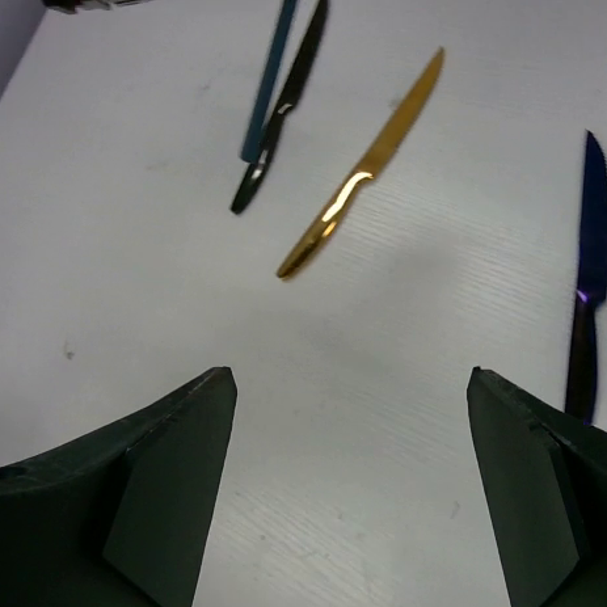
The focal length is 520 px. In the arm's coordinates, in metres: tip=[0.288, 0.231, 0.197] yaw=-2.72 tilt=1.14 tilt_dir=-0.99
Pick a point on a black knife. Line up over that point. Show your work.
Black knife: at (277, 118)
Where the gripper would land: (459, 415)
Gap right in the picture ~ -0.138 m
Gap up in the picture ~ 0.250 m
Picture right, in the arm's axes = (cos(yaw), sin(yaw)) = (cos(-2.72), sin(-2.72)) = (-0.912, -0.409)
Picture up, in the arm's axes = (-sin(yaw), cos(yaw)) = (0.409, -0.912)
Move = gap right * picture right + gap up * picture up = -0.138 * (-0.912, -0.409) + 0.250 * (0.409, -0.912) = (0.228, -0.172) m
New position = tip + move = (0.288, 0.231) + (0.228, -0.172) = (0.516, 0.059) m
Length of the move = sqrt(0.228**2 + (-0.172)**2) = 0.286 m
Lined up before the move (within 0.02 m)? 0.286 >= 0.02, so no
